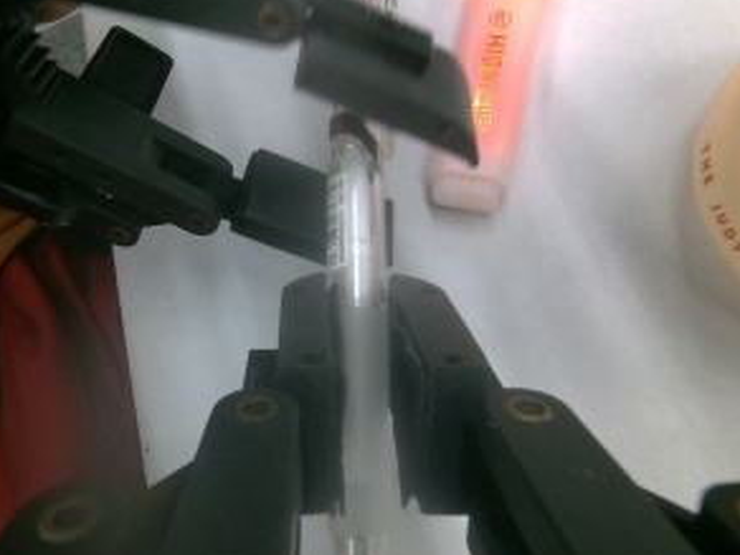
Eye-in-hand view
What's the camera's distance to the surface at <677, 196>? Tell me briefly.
7.0 in or so.

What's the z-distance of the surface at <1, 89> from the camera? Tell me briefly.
Its depth is about 4.1 in.

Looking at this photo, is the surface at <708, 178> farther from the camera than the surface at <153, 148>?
yep

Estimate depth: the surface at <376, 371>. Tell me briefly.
3.5 in.

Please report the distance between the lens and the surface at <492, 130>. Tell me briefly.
6.9 in.

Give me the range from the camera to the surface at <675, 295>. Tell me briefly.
Roughly 6.7 in.

